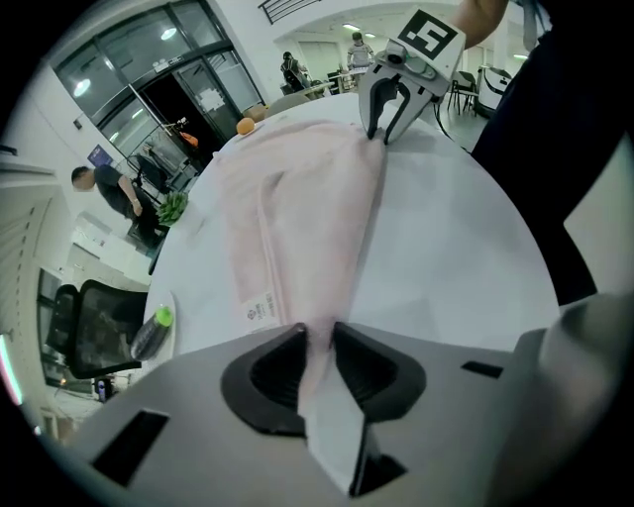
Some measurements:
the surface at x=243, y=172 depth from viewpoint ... 29.0 centimetres.
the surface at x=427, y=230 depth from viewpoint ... 12.1 centimetres.
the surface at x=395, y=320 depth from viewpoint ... 9.9 centimetres.
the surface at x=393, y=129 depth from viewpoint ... 15.9 centimetres.
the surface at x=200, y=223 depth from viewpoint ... 24.5 centimetres.
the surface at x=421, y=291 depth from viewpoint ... 10.2 centimetres.
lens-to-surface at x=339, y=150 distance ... 19.3 centimetres.
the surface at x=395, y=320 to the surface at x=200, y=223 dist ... 33.9 centimetres.
